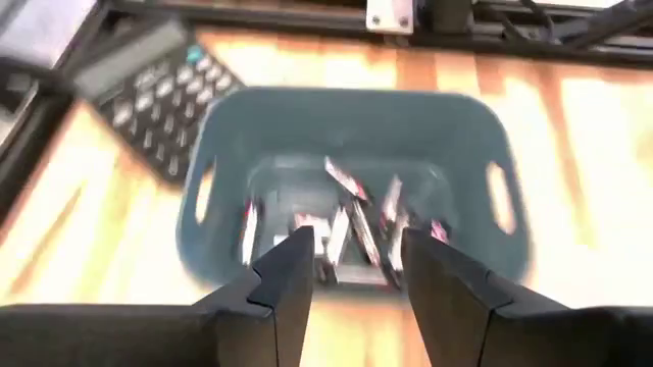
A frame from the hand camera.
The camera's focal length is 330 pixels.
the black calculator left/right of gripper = left
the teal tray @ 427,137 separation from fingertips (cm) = 18.3
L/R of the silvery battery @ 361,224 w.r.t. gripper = right
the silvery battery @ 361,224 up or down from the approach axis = down
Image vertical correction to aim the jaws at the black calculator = up
